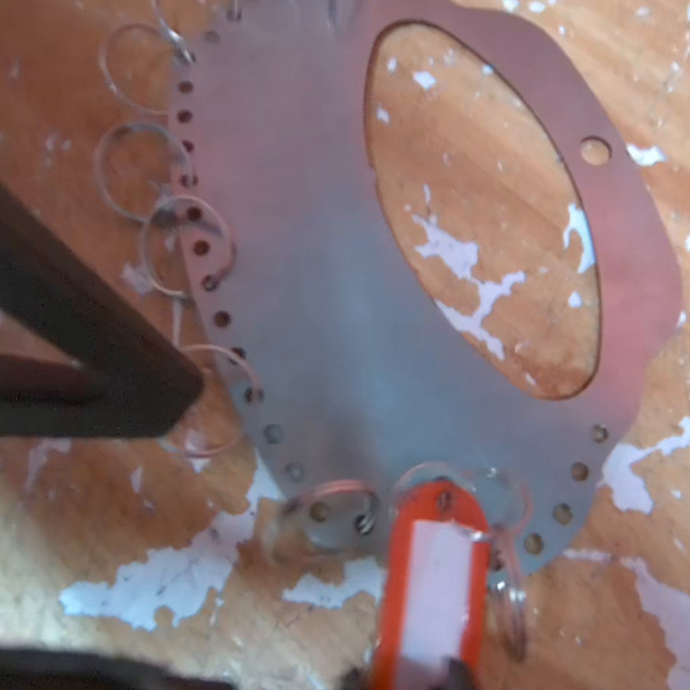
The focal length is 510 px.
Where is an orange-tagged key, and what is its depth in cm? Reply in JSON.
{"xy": [432, 611], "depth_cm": 9.6}
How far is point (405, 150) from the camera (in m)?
0.141
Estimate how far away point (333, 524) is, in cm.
11.2
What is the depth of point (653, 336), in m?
0.127
